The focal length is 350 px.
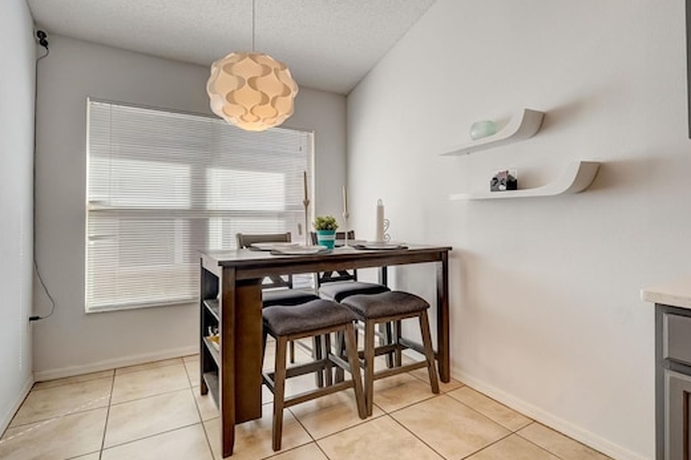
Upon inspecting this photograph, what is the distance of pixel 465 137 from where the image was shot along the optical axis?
2420 millimetres

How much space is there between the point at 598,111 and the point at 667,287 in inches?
38.9

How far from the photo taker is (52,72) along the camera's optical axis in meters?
2.48

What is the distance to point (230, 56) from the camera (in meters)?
1.92

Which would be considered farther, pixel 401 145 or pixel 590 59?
pixel 401 145

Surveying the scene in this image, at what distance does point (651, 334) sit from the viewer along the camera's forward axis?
5.23ft

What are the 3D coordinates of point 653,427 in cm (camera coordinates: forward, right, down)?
(160, 132, 85)

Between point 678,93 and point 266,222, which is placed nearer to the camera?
point 678,93

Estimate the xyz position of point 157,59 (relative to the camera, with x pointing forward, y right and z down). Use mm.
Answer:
(2867, -1585, -1440)

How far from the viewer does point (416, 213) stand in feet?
9.55

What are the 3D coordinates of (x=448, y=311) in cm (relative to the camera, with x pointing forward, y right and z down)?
(253, 72, 57)

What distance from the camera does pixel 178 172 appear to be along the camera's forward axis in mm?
2969

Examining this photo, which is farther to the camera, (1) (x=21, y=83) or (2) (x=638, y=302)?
(1) (x=21, y=83)

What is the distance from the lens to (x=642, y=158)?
1.59 metres

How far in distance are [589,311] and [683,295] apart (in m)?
0.84

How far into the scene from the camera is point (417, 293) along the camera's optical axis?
2.92 m

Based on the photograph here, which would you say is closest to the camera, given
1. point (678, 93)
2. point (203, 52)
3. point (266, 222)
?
point (678, 93)

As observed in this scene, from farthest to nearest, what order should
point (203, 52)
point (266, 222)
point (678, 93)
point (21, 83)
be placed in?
point (266, 222), point (203, 52), point (21, 83), point (678, 93)

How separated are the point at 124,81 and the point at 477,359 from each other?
3362mm

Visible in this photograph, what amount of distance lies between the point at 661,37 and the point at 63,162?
11.8 ft

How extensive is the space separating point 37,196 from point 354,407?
103 inches

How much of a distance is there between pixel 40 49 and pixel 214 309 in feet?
7.58

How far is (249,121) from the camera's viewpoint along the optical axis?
82.3 inches
